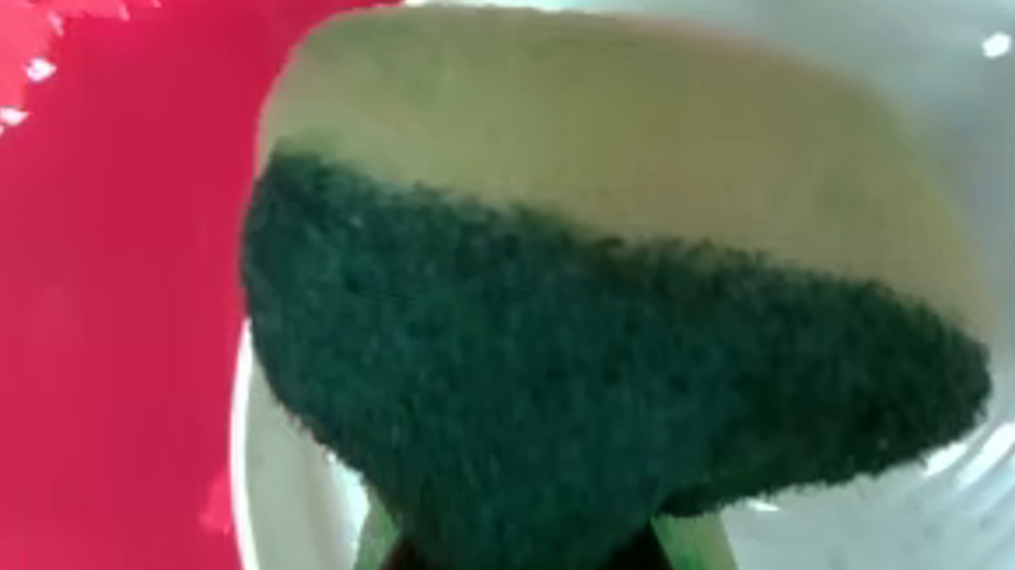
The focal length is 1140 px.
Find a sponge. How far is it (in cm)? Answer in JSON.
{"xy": [614, 291], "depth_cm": 6.9}
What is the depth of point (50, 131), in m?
0.142
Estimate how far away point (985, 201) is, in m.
0.177
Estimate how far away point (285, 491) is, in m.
0.162
